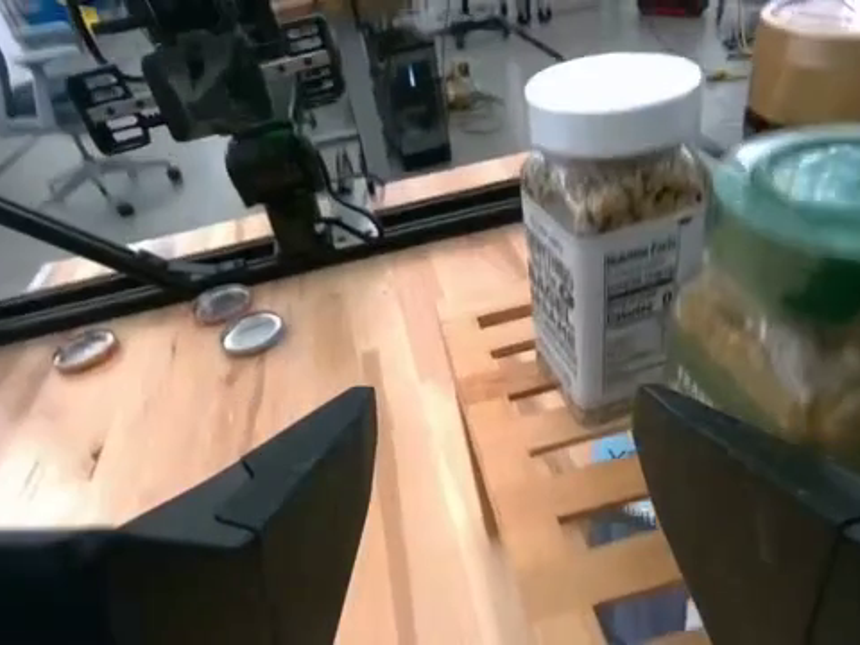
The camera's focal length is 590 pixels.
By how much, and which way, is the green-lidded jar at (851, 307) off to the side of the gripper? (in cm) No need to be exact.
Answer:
Right by 5 centimetres.
